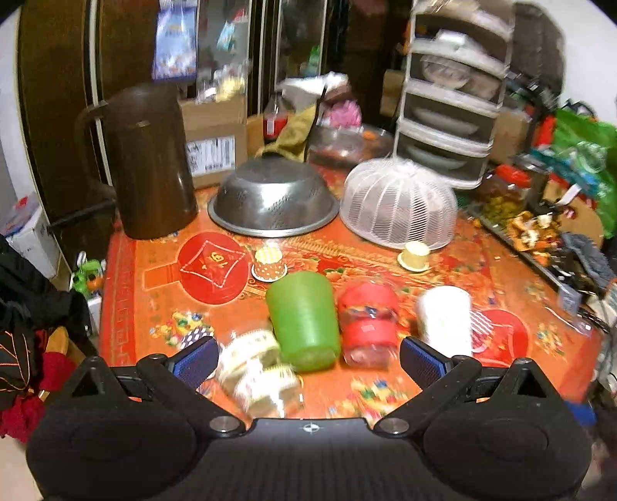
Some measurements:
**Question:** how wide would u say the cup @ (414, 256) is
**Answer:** Approximately 0.043 m

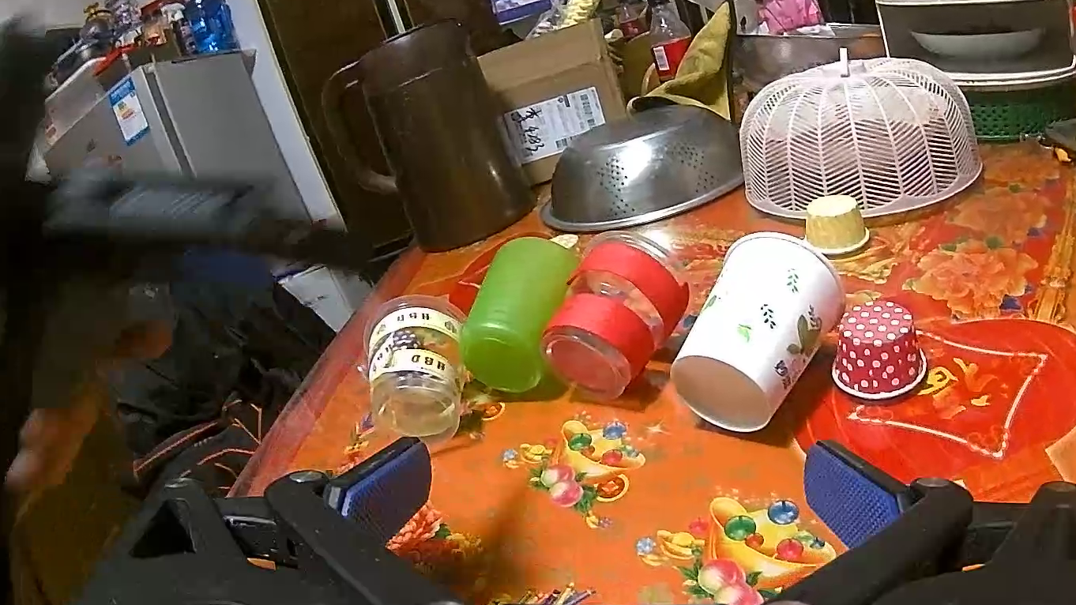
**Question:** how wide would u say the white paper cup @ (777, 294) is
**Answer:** Approximately 0.056 m

